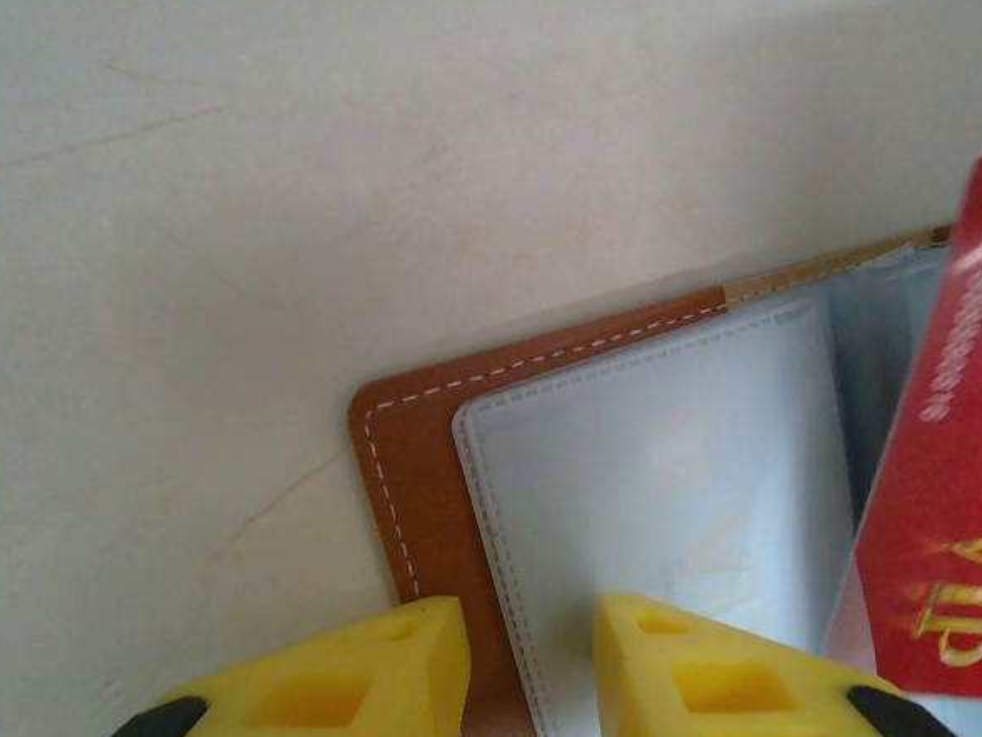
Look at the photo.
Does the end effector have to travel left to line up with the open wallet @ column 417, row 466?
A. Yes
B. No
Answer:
A
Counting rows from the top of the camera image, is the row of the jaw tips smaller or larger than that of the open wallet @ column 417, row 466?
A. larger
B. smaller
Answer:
A
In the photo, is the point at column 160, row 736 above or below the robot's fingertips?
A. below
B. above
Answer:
A
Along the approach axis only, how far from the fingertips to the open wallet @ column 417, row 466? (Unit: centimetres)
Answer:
0.5 centimetres
